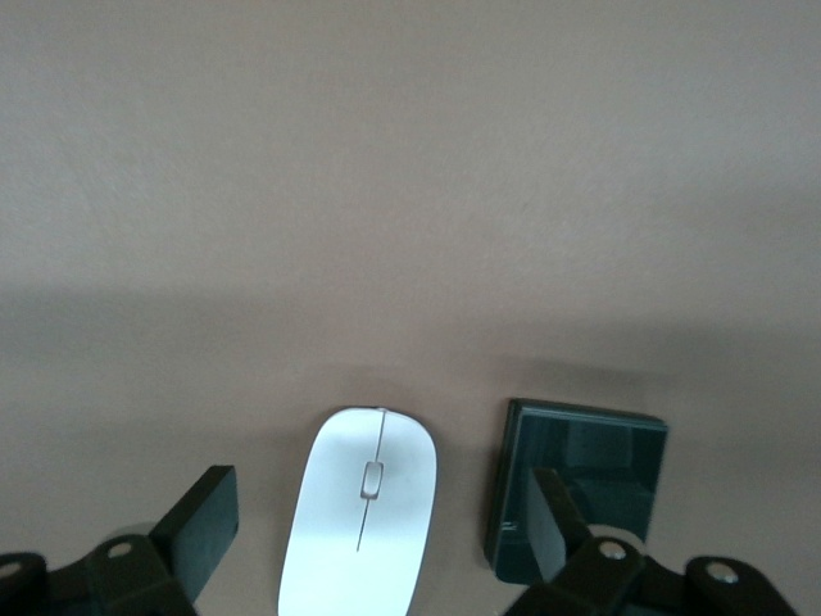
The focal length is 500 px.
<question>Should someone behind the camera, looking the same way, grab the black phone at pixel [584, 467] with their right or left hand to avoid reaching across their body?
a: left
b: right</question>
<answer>b</answer>
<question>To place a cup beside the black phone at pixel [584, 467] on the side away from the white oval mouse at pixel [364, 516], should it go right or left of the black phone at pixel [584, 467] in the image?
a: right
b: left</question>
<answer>a</answer>
